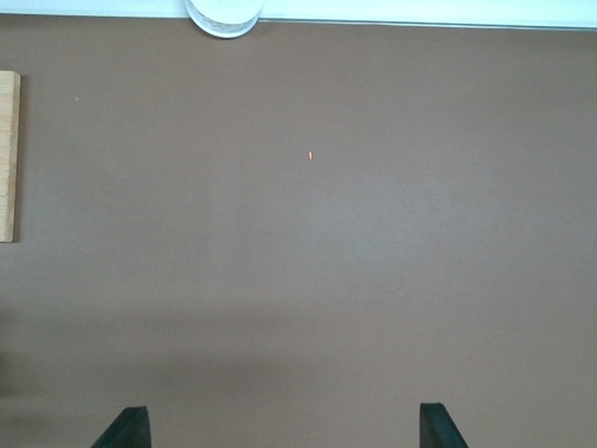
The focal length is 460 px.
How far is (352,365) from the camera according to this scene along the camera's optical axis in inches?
24.74

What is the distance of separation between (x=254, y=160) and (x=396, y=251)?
23.6cm

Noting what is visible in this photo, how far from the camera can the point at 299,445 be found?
0.624 m

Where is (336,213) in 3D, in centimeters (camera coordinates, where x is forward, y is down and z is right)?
(64.1, -1.4, 5.4)

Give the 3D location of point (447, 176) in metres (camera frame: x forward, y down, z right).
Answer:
(0.641, -0.067, 0.210)

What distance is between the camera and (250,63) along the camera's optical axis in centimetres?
65.7

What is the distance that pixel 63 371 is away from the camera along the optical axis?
0.638 metres

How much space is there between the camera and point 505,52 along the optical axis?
2.132 feet

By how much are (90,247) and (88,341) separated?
132mm

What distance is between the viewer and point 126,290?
64.2 cm

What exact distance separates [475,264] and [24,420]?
66.7cm

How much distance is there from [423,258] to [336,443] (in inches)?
11.23

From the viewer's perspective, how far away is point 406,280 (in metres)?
0.634

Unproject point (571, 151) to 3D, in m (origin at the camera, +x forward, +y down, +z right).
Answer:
(0.639, -0.104, 0.388)

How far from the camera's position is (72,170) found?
0.654m

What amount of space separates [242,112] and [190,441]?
1.528 ft

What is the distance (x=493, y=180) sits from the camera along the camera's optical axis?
2.096ft

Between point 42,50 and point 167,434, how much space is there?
0.567 metres
